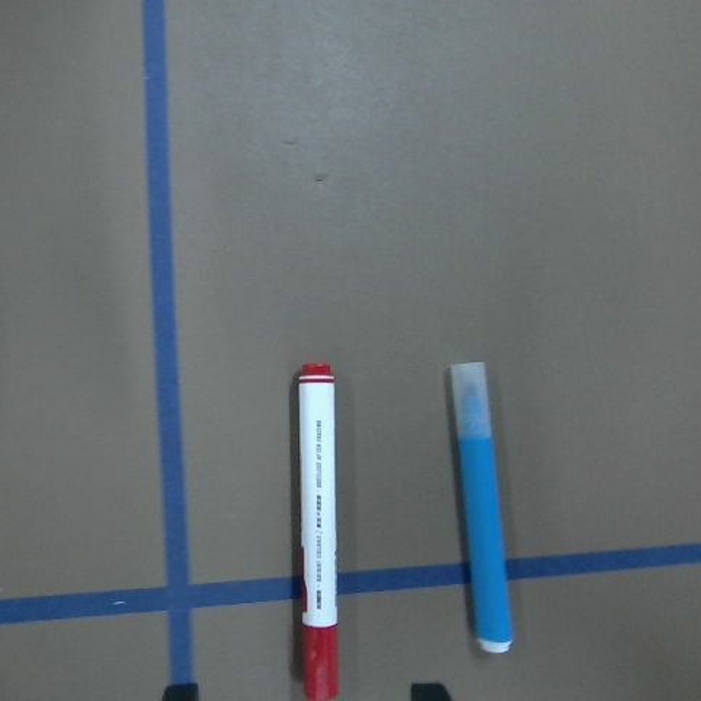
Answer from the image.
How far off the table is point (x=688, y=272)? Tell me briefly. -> It's 0.0 cm up.
